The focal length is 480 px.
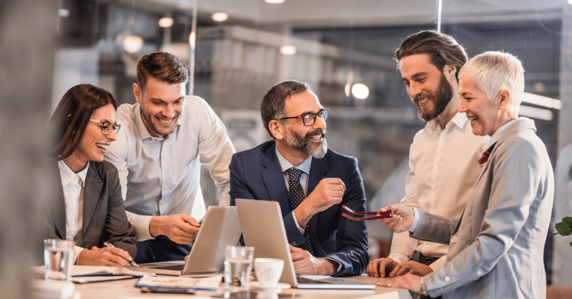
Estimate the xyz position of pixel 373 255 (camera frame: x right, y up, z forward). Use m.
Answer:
(0.93, -1.13, 5.04)

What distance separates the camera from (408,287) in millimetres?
1553

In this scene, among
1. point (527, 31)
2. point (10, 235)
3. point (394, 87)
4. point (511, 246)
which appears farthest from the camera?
point (394, 87)

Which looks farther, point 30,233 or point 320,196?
point 320,196

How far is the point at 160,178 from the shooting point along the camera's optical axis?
2.66 metres

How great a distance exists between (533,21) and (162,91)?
2.62 metres

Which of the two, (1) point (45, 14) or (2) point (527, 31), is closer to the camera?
(1) point (45, 14)

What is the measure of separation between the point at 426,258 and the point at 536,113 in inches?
71.7

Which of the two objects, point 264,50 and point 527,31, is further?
point 264,50

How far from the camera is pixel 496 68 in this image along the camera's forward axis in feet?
5.28

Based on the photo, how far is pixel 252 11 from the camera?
19.5 ft

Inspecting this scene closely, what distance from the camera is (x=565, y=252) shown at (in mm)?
3160

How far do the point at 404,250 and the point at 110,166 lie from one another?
4.58ft

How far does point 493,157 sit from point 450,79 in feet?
2.62

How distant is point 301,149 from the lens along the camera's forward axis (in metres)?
2.28

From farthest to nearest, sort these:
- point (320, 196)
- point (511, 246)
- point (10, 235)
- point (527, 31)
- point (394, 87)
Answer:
point (394, 87) > point (527, 31) > point (320, 196) > point (511, 246) > point (10, 235)

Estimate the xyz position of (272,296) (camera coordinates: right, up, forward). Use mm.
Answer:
(-38, -414, 1336)

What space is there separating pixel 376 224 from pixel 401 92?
1.49 meters

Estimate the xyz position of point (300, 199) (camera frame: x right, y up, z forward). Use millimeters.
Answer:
(65, -231, 2215)

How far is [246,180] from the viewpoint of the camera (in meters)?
2.24

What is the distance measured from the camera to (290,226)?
6.50 ft

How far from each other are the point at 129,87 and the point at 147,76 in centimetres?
330

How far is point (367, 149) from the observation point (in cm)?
542
